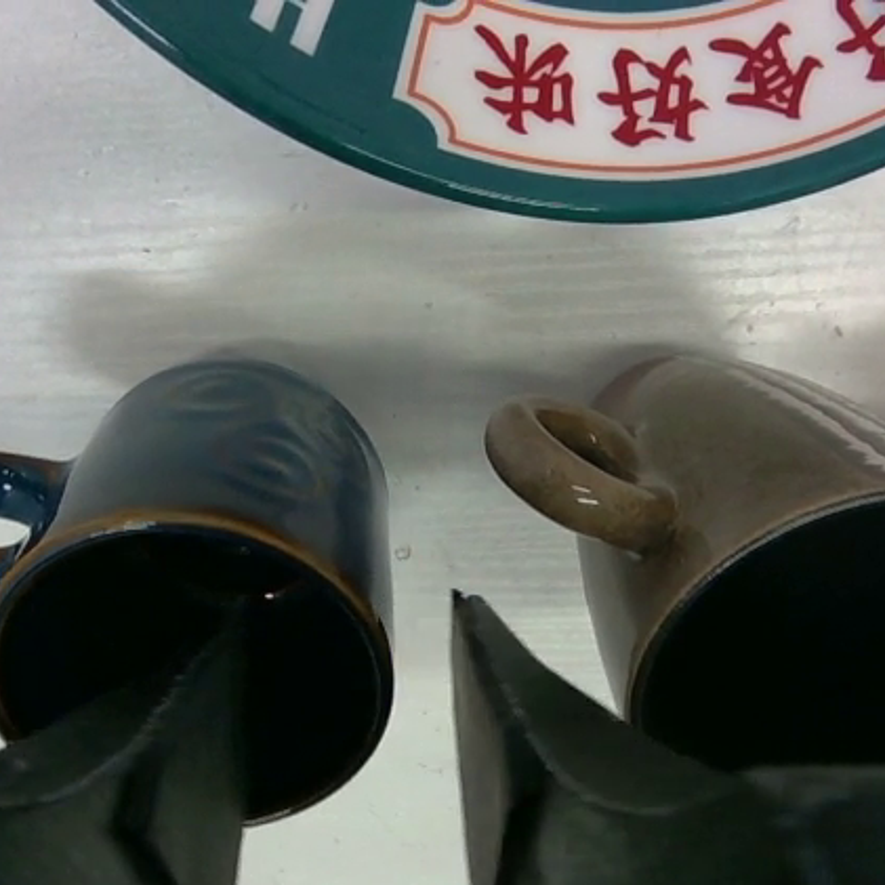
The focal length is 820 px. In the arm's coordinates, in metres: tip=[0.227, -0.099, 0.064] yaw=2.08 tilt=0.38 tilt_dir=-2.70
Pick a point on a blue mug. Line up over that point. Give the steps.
Blue mug: at (228, 484)
Where the gripper would land: (352, 646)
Error right in the picture ≈ -0.018 m
Error up in the picture ≈ 0.038 m
Picture right, in the arm's axes = (cos(yaw), sin(yaw)) = (cos(2.08), sin(2.08)) = (-0.487, 0.873)
Picture up, in the arm's axes = (-sin(yaw), cos(yaw)) = (-0.873, -0.487)
Move = error right × picture right + error up × picture up = -0.018 × (-0.487, 0.873) + 0.038 × (-0.873, -0.487) = (-0.024, -0.034) m
Goal = tip + move = (0.227, -0.099) + (-0.024, -0.034) = (0.203, -0.133) m
Length of the move = √((-0.024)² + (-0.034)²) = 0.042 m
Lined up before the move (within 0.02 m)? 0.042 ≥ 0.02, so no
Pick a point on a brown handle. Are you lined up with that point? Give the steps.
Brown handle: at (564, 457)
Where the gripper would land: (352, 646)
Error right in the picture ≈ 0.031 m
Error up in the picture ≈ 0.043 m
Picture right, in the arm's axes = (cos(yaw), sin(yaw)) = (cos(2.08), sin(2.08)) = (-0.487, 0.873)
Picture up, in the arm's axes = (-sin(yaw), cos(yaw)) = (-0.873, -0.487)
Move = error right × picture right + error up × picture up = 0.031 × (-0.487, 0.873) + 0.043 × (-0.873, -0.487) = (-0.053, 0.006) m
Goal = tip + move = (0.227, -0.099) + (-0.053, 0.006) = (0.174, -0.093) m
Length of the move = √((-0.053)² + 0.006²) = 0.053 m
Lined up (within 0.02 m)? 0.053 ≥ 0.02, so no
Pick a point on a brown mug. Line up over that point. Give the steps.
Brown mug: at (816, 593)
Where the gripper would land: (352, 646)
Error right in the picture ≈ 0.091 m
Error up in the picture ≈ 0.003 m
Picture right, in the arm's axes = (cos(yaw), sin(yaw)) = (cos(2.08), sin(2.08)) = (-0.487, 0.873)
Picture up, in the arm's axes = (-sin(yaw), cos(yaw)) = (-0.873, -0.487)
Move = error right × picture right + error up × picture up = 0.091 × (-0.487, 0.873) + 0.003 × (-0.873, -0.487) = (-0.047, 0.078) m
Goal = tip + move = (0.227, -0.099) + (-0.047, 0.078) = (0.180, -0.021) m
Length of the move = √((-0.047)² + 0.078²) = 0.091 m
Lined up before the move (within 0.02 m)? 0.091 ≥ 0.02, so no
